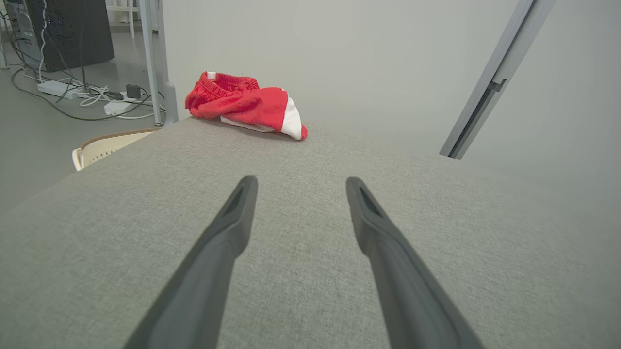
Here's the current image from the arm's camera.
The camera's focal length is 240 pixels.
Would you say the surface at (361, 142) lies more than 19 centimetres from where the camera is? yes
